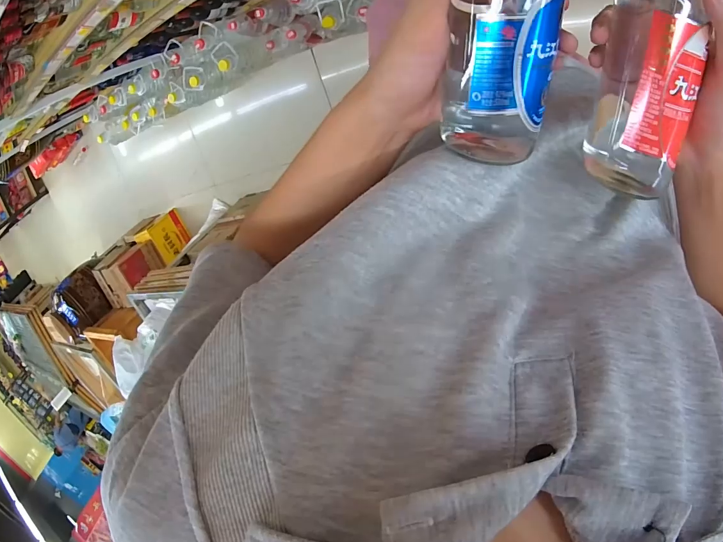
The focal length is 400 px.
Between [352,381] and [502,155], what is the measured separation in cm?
16.5

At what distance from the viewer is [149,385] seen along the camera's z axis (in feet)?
0.635

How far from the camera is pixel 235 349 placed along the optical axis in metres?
0.182

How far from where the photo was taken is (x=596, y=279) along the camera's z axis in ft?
0.678

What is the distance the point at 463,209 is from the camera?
0.233m

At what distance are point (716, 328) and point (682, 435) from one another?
0.104 m

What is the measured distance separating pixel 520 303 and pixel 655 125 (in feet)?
0.429

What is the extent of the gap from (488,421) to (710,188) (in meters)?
0.235

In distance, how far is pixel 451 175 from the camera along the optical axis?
0.756 feet

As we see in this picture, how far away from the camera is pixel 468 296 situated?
0.635 ft

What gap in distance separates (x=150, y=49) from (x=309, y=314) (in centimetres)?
169.2

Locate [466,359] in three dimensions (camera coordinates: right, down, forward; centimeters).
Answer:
(4.6, 4.0, 16.9)

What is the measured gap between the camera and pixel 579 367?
6.21 inches

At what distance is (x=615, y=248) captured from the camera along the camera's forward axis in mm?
213

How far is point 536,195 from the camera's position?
24.7 cm

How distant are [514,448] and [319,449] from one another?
0.261 feet

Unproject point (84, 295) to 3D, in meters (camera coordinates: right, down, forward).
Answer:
(-1.725, 0.164, 2.001)

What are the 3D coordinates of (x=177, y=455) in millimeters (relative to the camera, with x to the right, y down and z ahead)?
(-83, 81, 148)
